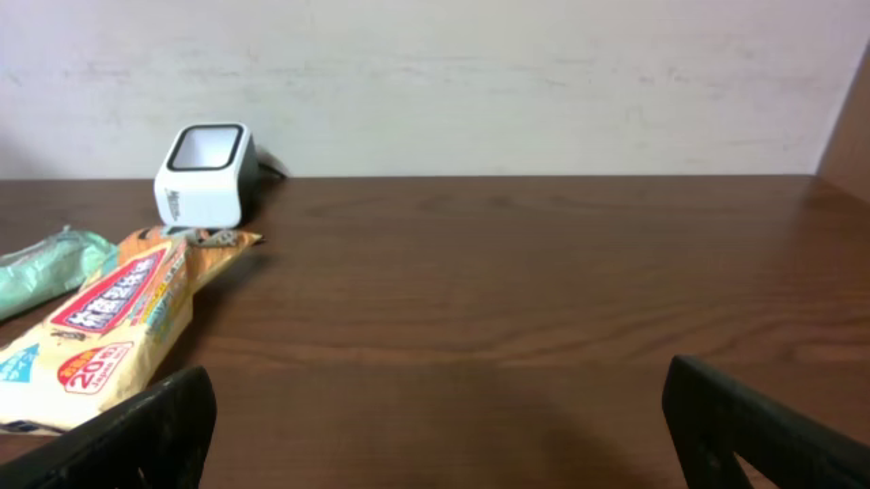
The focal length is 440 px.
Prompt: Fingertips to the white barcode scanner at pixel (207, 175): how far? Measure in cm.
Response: 44.5

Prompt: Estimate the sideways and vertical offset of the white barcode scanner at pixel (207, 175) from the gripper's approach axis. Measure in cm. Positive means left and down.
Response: [23.7, 5.6]

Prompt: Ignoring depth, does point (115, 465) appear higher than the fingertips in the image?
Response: no

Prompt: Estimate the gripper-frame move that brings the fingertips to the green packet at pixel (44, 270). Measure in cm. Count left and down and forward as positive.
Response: [32.9, 10.4, 25.2]

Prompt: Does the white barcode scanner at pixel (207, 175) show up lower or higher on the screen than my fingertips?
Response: higher

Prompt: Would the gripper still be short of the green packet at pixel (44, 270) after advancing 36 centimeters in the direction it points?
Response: no

